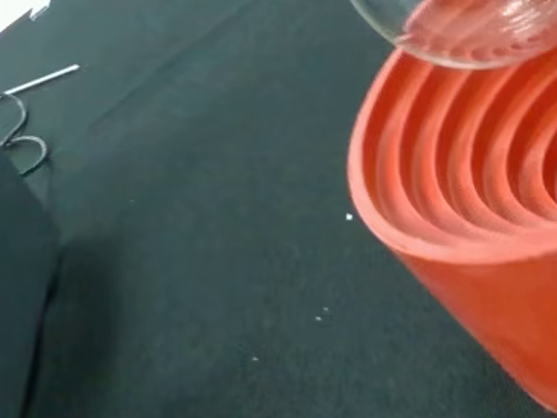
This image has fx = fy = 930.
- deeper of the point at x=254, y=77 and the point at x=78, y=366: The point at x=254, y=77.
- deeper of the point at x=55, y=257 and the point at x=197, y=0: The point at x=197, y=0.
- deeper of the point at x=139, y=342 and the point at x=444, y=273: The point at x=139, y=342.
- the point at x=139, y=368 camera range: 27.8 centimetres.
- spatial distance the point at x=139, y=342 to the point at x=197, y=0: 24.8 centimetres.
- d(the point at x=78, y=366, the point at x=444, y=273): 18.9 centimetres.
